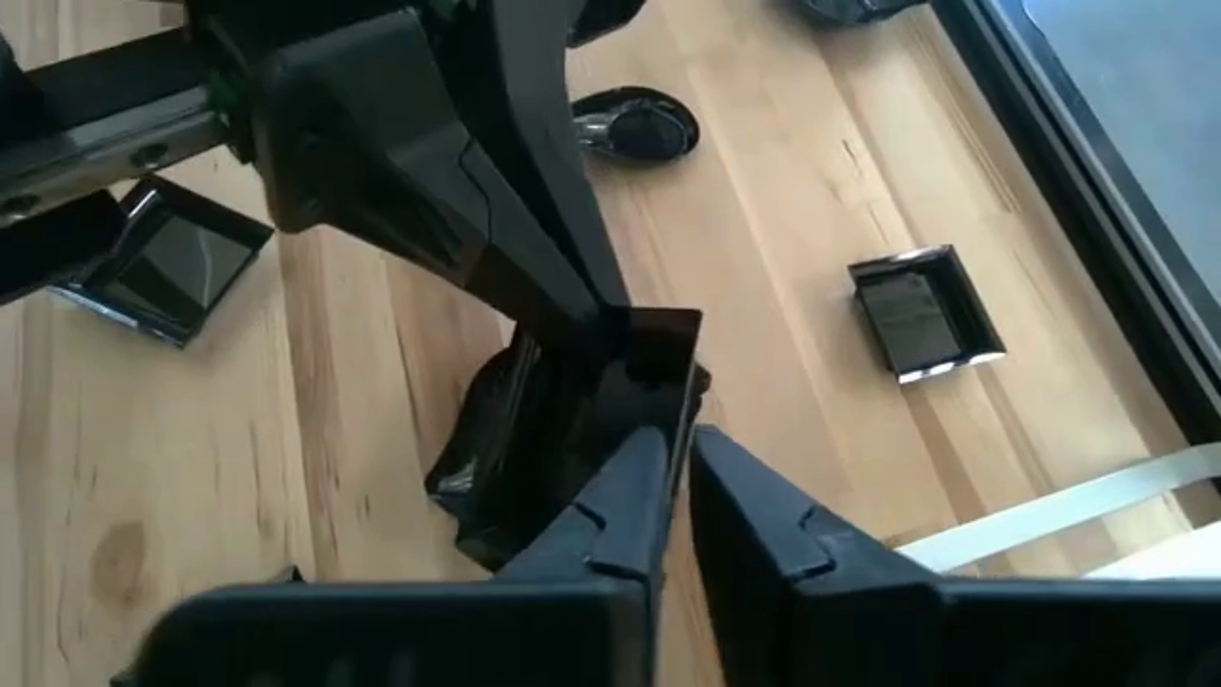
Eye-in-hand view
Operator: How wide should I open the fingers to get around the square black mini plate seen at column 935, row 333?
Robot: Around 5.6 cm, I'd say.
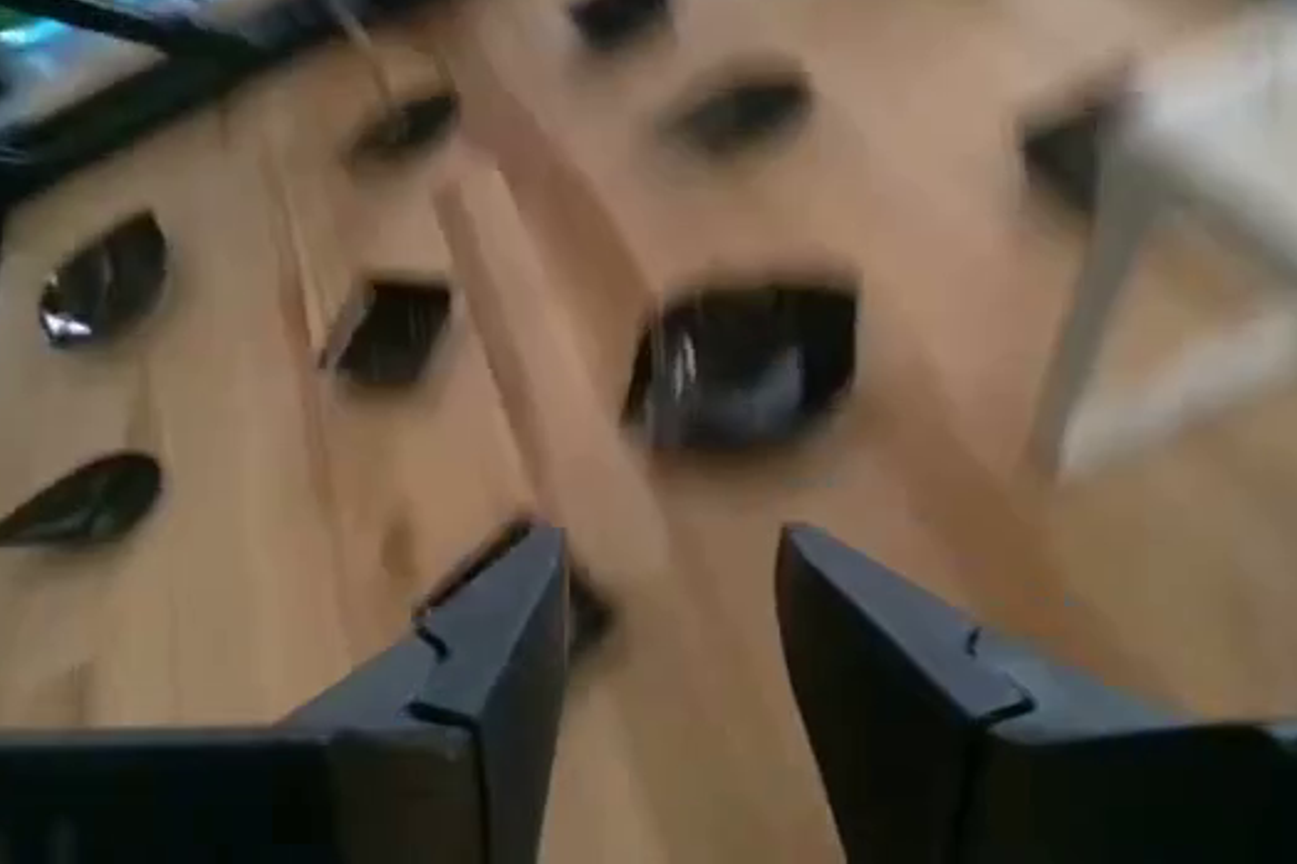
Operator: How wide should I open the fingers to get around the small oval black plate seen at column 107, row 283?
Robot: Around 9.0 cm, I'd say.
